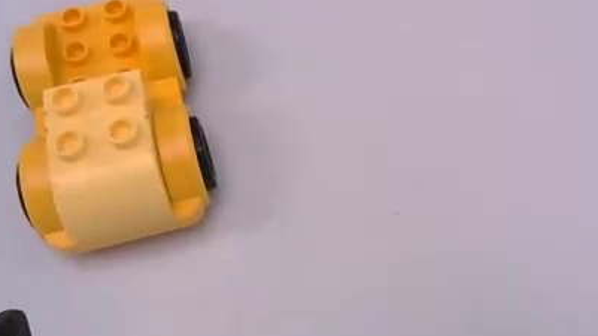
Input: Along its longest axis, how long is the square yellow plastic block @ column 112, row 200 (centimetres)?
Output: ~5.3 cm
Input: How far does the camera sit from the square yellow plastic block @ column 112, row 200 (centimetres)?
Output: ~17.8 cm
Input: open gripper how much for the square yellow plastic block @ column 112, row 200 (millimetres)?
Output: ~32 mm
